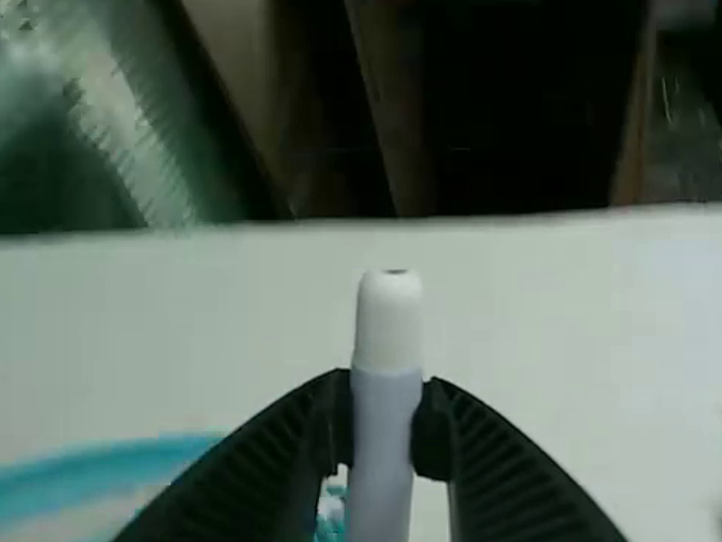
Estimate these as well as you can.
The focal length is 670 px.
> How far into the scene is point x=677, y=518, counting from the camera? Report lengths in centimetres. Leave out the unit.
33.4
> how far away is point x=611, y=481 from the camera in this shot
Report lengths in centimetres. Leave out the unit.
35.6
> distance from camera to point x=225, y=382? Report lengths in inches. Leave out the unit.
18.5
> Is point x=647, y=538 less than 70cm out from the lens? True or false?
True
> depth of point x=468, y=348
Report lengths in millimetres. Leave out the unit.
442
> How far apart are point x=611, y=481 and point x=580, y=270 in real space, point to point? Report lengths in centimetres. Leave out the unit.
16.0
